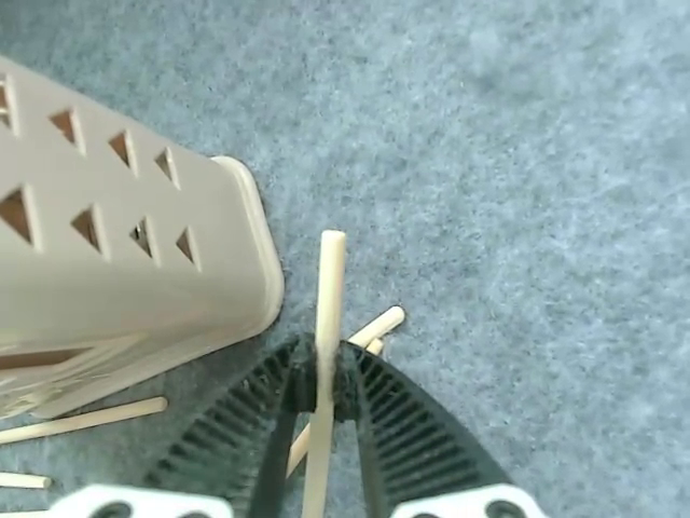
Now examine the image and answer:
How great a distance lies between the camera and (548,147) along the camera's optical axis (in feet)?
0.483

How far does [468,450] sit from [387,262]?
83 mm

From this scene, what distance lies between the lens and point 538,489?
13.9 cm

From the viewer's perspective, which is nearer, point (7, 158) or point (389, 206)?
point (7, 158)

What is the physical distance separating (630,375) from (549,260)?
0.123 ft

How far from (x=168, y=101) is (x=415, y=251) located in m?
0.130

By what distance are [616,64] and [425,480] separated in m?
0.129

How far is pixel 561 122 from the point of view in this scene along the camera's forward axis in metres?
0.147

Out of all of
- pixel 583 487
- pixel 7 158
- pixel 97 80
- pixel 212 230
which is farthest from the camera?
pixel 97 80

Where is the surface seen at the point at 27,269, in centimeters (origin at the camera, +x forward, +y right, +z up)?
(9.4, -6.4, -0.2)

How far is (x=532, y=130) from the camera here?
0.150 metres

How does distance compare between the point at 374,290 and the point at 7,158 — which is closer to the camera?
the point at 7,158

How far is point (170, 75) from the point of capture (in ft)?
0.695

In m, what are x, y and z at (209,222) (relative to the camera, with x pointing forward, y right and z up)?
(0.155, -0.047, 0.012)

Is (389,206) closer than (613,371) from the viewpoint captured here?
No

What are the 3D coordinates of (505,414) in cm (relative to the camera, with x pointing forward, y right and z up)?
(14.4, 4.4, -4.6)

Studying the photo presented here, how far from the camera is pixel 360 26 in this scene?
0.178 m

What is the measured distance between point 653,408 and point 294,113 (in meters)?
0.150

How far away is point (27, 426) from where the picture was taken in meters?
0.216

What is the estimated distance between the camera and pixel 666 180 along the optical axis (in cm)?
13.4

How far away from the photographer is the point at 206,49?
20.5cm

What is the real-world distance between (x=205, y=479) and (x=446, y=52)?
0.476 feet

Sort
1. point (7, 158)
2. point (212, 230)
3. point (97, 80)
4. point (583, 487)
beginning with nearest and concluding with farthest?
1. point (7, 158)
2. point (583, 487)
3. point (212, 230)
4. point (97, 80)
